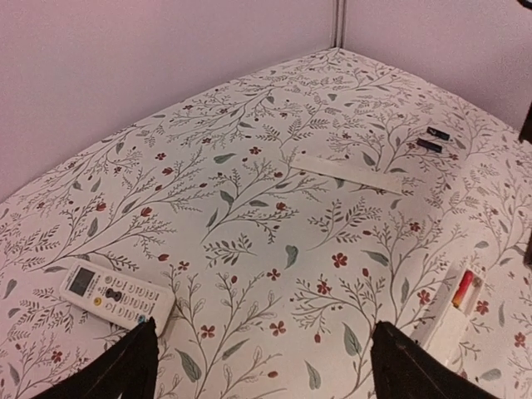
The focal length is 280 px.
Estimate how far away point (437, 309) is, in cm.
22.6
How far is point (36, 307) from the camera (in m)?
0.24
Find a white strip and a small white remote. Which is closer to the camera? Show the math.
White strip: pixel (391, 183), depth ≈ 34.1 cm
Small white remote: pixel (119, 298), depth ≈ 22.8 cm
Depths: 22.8 < 34.1
Answer: small white remote
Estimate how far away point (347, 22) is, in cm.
70.8
